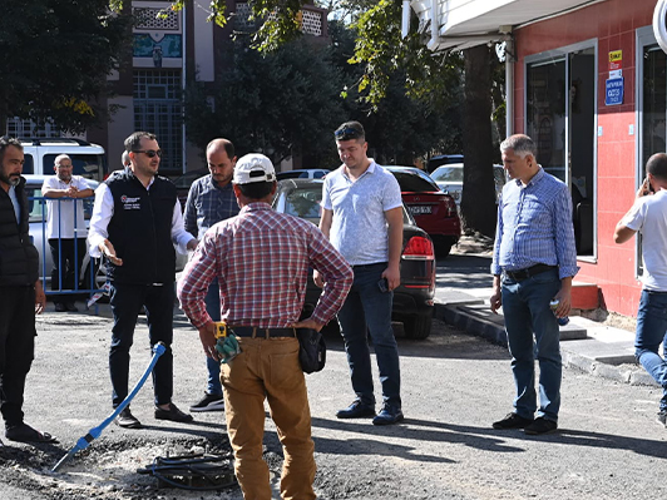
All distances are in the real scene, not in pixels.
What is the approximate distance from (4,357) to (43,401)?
1.34 meters

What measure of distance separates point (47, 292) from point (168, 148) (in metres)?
27.0

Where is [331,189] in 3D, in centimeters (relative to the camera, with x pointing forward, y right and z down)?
(746, -1, -38)

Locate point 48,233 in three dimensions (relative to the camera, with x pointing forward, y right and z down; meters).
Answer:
(13.26, -3.22, -0.18)

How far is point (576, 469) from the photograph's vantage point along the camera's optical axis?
6.06 m

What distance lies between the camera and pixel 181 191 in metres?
27.6

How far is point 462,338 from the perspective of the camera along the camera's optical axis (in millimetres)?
11474

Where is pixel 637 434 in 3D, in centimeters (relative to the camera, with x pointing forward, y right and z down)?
(701, 181, 110)

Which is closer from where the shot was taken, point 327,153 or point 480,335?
point 480,335

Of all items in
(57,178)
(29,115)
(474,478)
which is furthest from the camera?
(29,115)

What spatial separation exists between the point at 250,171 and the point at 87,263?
28.5ft

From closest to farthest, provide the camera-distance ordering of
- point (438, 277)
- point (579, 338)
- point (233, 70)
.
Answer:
point (579, 338)
point (438, 277)
point (233, 70)

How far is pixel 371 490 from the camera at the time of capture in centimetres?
566

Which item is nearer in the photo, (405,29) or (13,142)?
(13,142)

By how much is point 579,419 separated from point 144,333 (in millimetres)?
5174

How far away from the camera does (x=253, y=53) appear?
124ft

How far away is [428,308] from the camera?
35.4 feet

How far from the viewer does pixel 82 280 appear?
13.5m

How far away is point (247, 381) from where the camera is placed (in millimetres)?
4942

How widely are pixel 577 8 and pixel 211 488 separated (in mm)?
8438

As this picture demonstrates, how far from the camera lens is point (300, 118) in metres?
37.8

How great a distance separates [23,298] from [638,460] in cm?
354
